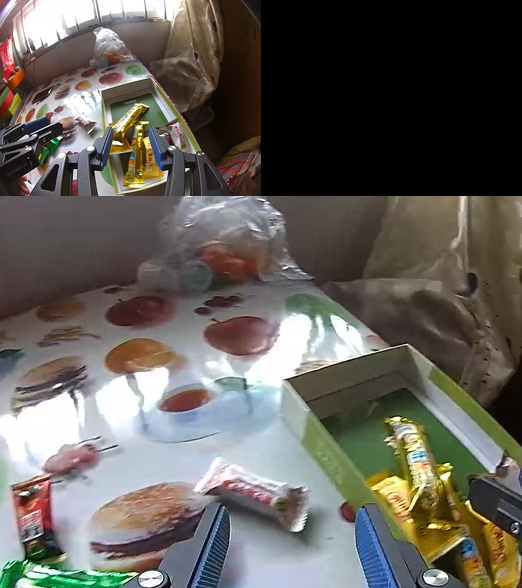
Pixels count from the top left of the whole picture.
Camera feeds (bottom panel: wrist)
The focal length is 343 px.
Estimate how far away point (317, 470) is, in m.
0.26
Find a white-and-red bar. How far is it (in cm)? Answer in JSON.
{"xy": [255, 493], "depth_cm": 21.7}
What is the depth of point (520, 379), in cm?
71.8
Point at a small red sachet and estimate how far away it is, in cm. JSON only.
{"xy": [34, 517], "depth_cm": 17.9}
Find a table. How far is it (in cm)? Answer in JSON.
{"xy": [292, 581], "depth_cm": 19.6}
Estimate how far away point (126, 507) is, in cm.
21.5
